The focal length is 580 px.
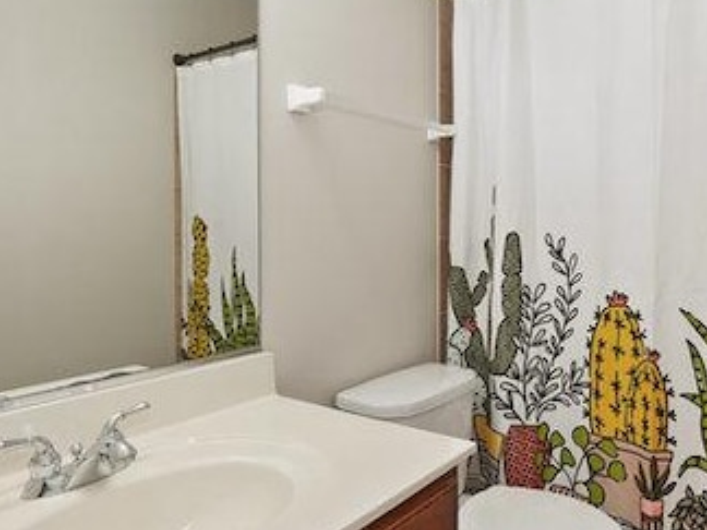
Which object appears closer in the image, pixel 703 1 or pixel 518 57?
pixel 703 1

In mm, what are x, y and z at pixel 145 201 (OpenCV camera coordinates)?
(-399, -129, 1202)

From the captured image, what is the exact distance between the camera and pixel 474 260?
186cm

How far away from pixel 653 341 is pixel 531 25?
1.02 m

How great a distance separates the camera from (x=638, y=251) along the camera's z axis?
1537 millimetres

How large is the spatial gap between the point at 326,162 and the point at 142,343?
0.63m

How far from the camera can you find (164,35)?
3.95 feet

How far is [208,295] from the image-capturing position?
1.32m

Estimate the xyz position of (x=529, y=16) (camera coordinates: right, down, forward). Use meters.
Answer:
(0.55, -0.78, 1.70)

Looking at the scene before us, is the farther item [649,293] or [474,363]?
[474,363]

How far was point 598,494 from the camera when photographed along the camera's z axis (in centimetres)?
165

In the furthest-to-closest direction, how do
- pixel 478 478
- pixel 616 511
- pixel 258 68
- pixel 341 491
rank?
pixel 478 478 → pixel 616 511 → pixel 258 68 → pixel 341 491

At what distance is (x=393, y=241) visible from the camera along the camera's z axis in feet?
5.83

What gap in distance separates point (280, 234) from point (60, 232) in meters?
0.48

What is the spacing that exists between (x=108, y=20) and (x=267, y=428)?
833 mm

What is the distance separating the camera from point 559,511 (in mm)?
1443

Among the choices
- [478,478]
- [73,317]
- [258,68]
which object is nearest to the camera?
[73,317]

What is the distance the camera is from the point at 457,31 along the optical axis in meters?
1.84

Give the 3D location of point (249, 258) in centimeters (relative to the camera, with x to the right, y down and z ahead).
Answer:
(-23, -2, 137)

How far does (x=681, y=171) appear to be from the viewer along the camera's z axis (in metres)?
1.45

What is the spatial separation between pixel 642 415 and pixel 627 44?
3.45 feet

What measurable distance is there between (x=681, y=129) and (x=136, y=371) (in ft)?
4.73

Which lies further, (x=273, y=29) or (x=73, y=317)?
(x=273, y=29)
